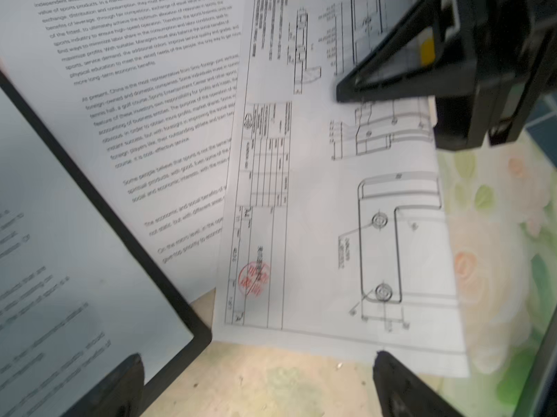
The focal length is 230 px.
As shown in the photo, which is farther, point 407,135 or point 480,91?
point 407,135

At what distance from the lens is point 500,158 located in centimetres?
28.9

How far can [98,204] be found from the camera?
0.465 feet

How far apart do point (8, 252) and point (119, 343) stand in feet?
0.265

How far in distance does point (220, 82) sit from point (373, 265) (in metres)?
0.175

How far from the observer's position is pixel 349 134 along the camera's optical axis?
0.564 feet

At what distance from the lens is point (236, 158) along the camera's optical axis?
0.597 ft

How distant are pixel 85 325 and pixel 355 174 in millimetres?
188

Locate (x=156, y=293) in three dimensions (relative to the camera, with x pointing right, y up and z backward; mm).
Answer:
(-78, -51, -140)

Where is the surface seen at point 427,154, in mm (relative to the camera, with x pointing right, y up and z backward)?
(89, 30, -153)

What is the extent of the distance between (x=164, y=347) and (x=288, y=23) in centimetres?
25.8

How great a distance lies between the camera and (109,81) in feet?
0.545

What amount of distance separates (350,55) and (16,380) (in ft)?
0.943

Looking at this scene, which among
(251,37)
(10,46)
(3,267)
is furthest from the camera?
(251,37)

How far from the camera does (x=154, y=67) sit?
180mm

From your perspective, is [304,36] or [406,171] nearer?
[406,171]

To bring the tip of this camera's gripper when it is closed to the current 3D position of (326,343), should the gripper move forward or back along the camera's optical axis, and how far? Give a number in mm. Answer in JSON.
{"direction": "forward", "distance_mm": 52}

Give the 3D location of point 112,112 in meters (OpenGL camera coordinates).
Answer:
(-0.119, 0.064, -0.161)

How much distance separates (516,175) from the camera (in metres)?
0.291

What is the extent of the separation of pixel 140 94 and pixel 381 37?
183 mm

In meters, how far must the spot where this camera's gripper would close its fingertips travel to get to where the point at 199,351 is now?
0.071

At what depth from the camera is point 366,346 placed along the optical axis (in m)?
0.135

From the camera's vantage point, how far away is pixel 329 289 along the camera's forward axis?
5.84 inches

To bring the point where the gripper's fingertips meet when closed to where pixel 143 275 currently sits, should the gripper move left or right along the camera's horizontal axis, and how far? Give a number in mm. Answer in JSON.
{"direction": "left", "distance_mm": 77}

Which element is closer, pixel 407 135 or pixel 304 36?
pixel 407 135

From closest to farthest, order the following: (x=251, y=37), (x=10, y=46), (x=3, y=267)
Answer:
1. (x=3, y=267)
2. (x=10, y=46)
3. (x=251, y=37)

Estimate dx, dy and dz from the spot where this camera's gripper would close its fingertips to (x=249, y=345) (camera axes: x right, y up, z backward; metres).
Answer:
(-0.011, -0.029, -0.061)
